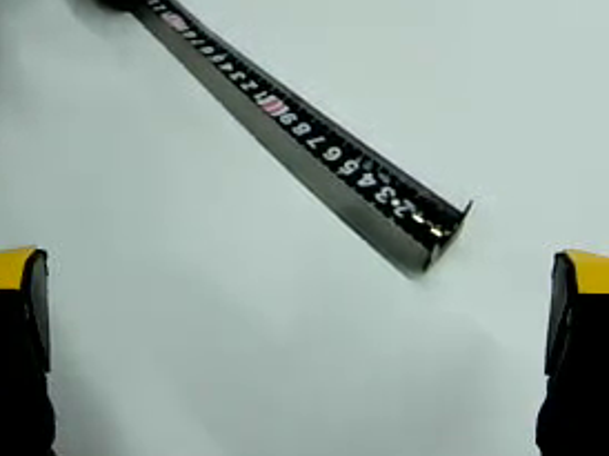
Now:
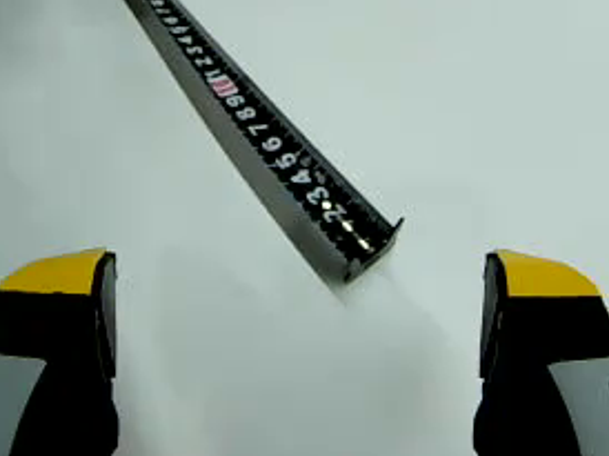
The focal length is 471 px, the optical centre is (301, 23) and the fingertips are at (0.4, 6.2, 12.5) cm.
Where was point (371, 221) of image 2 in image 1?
[440, 210]
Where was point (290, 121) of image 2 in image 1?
[346, 130]
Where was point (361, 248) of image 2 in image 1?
[434, 235]
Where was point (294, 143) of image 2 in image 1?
[353, 150]
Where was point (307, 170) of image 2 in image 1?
[371, 173]
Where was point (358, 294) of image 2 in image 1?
[438, 278]
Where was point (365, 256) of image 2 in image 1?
[441, 242]
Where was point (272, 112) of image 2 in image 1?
[326, 124]
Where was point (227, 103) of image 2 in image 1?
[282, 121]
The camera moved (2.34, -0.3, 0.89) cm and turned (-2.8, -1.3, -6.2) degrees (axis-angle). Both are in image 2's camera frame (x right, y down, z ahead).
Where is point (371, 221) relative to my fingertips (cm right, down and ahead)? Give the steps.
Match in image 1: (440, 210)
Lens distortion: too large to triangulate
Depth by eye ~ 15.6 cm
Right of the camera ~ 2.5 cm
Down from the camera ~ 7.1 cm
From the fingertips = (right, down, depth) - fingertips = (2.5, 7.1, 15.6) - (0.4, 6.2, 12.5) = (2.1, 0.9, 3.1) cm
Between the fingers? no
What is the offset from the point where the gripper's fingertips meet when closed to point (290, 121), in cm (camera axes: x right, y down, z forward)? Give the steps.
Match in image 1: (346, 130)
Lens distortion: small
Without the rotation = (346, 130) rotated by (2.8, 1.3, 6.2) degrees = (346, 111)
Disparity in x = 346 - 290 = 56 px
Pixels from centre = 346 - 301 = 45 px
Depth = (focal length * move right - pixels from centre * move ahead) / disparity = (471 * 2.34 - 45 * 0.89) / 56 = (1102.14 - 40.05) / 56 = 1062.09 / 56 = 19.0 cm
Right of the camera = (x - centre x) * depth / focal length = (290 - 301) * 19.0 / 471 = -0.4 cm
Down from the camera = (y - centre y) * depth / focal length = (121 - 23) * 19.0 / 471 = 4.0 cm
From the fingertips = (right, down, depth) - fingertips = (-0.4, 4.0, 19.0) - (0.4, 6.2, 12.5) = (-0.8, -2.2, 6.5) cm
Between the fingers? no
